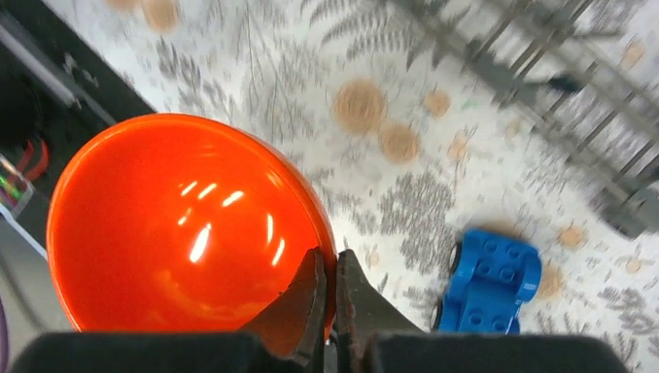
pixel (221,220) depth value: 7 in.
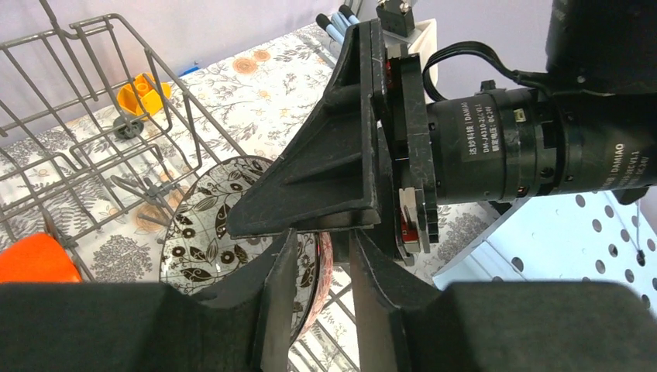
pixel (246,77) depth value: 21 in.
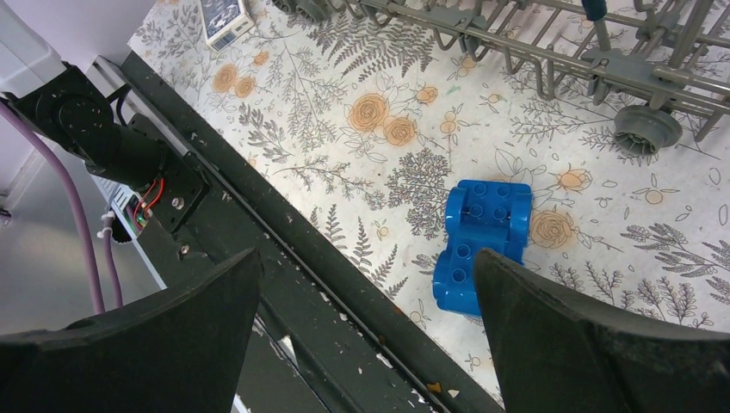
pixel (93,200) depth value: 20 in.
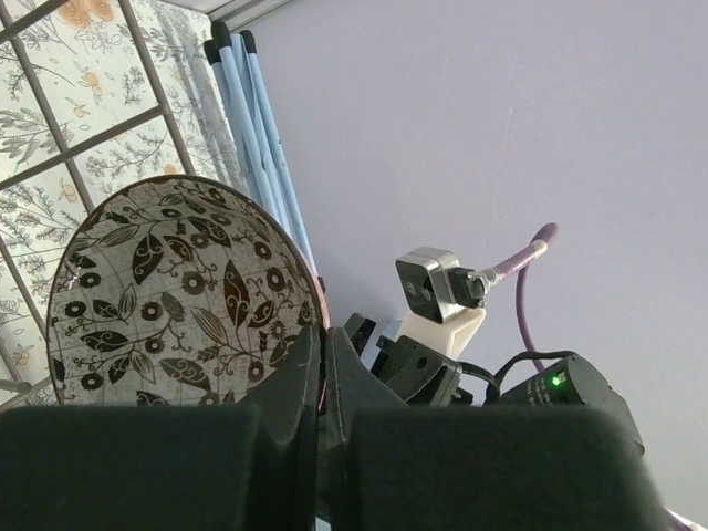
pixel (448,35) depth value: 25 in.
